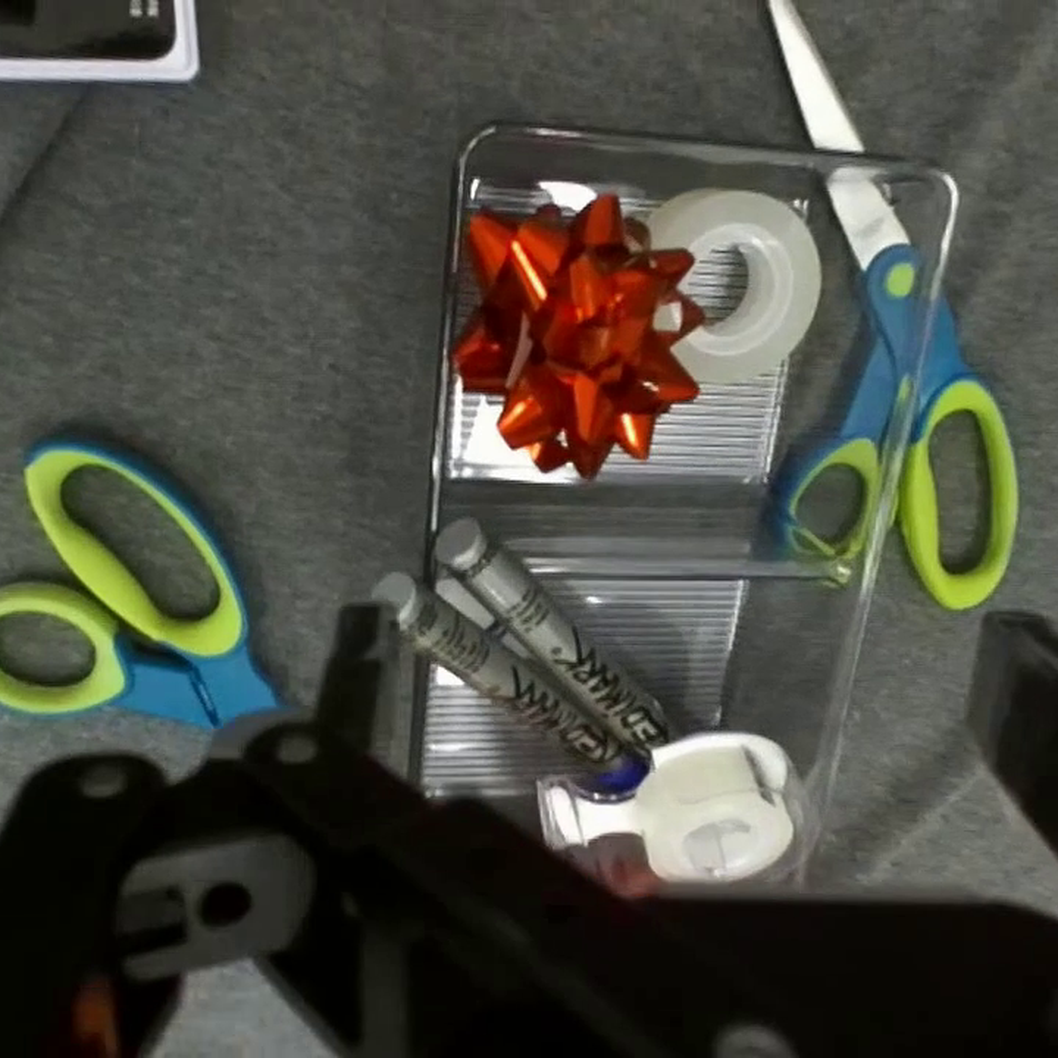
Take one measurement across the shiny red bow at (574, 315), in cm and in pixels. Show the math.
Real size ≈ 6.2 cm
Endpoints: (560, 217), (597, 473)
Size in the image = sqrt((597 - 560)^2 + (473 - 217)^2) = 259 px
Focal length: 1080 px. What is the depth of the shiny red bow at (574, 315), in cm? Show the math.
Depth = focal length * real size / size in the image = 1080 * 6.2 / 259 = 25.9 cm
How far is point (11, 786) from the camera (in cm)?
33.7
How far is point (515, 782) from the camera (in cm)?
37.3
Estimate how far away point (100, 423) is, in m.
0.30
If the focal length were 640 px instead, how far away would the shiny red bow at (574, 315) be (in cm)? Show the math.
Depth = focal length * real size / size in the image = 640 * 6.2 / 259 = 15.3 cm
